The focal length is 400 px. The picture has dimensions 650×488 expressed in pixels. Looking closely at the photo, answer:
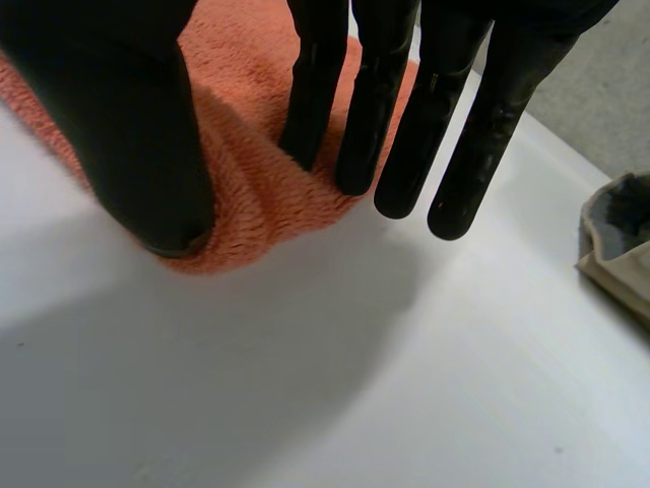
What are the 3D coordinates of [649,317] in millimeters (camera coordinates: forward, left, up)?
(238, -197, -46)

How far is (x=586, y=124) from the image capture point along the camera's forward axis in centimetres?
57.2

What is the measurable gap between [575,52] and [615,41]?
45mm

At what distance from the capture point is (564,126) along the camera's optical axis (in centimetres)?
58.9

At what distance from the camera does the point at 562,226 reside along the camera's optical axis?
0.29m

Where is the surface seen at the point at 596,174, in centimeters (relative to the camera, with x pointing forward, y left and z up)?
(53.1, -36.9, 8.9)

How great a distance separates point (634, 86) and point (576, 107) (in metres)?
0.07

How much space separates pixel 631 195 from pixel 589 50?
1.067 ft

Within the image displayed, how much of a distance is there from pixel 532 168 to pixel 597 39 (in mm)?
326

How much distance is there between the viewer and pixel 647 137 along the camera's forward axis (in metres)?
0.54

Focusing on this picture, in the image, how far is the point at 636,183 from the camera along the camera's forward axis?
1.093 feet

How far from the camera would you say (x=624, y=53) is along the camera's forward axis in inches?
20.70

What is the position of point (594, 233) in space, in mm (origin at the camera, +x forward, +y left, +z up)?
(293, -202, 5)

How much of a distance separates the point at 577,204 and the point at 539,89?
324mm

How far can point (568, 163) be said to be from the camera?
477 mm

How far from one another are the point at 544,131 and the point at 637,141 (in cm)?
11.9

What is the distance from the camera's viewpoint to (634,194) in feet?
1.10

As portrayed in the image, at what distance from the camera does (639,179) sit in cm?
33.1
